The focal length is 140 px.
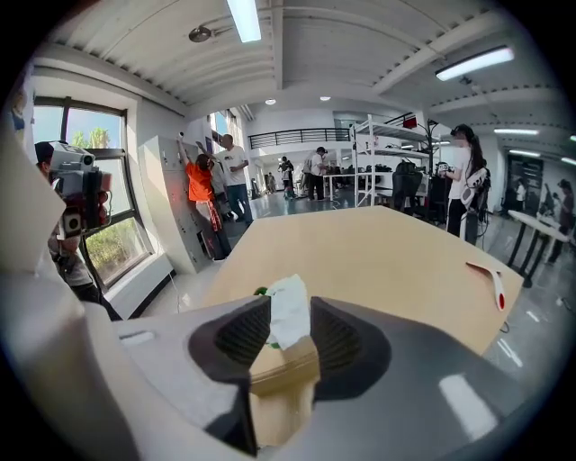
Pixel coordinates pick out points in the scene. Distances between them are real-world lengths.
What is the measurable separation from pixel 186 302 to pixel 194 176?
1.542 m

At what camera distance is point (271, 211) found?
3.493 m

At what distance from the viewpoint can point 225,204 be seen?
3031mm

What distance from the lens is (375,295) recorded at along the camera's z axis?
0.876ft

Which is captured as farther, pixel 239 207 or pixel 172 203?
pixel 239 207

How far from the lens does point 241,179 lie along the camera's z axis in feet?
7.797

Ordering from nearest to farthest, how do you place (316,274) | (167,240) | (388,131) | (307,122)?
(316,274) < (167,240) < (388,131) < (307,122)

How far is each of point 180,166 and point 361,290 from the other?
2.237 metres

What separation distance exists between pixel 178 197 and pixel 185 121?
1.951m

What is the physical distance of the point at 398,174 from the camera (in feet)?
4.945

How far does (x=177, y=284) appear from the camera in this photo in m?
1.434

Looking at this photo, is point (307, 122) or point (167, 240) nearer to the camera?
point (167, 240)

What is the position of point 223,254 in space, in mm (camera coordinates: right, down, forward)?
(-1011, 388, 1950)

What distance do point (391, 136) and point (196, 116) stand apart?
4.002m

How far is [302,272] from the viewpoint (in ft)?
1.296

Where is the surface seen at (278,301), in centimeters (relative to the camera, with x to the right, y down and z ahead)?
(-1.6, 10.7, 18.6)

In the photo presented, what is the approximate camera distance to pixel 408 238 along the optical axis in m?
0.465

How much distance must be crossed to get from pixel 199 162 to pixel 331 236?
1.892 m

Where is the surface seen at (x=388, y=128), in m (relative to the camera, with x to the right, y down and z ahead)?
(1.702, -1.736, 1.693)

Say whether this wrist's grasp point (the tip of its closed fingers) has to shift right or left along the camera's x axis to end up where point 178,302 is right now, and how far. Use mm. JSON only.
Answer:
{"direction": "left", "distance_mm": 1253}

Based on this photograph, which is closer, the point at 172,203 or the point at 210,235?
the point at 172,203

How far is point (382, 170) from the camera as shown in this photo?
6.665 feet

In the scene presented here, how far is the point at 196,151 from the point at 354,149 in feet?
9.263

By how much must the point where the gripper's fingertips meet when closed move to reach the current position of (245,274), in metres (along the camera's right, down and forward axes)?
(-0.136, 0.093, 0.310)

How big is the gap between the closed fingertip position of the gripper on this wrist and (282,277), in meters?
0.290

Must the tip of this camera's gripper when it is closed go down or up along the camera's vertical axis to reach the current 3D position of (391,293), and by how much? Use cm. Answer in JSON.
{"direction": "down", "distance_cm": 10.0}

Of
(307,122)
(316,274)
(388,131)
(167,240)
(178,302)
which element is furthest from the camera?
(307,122)
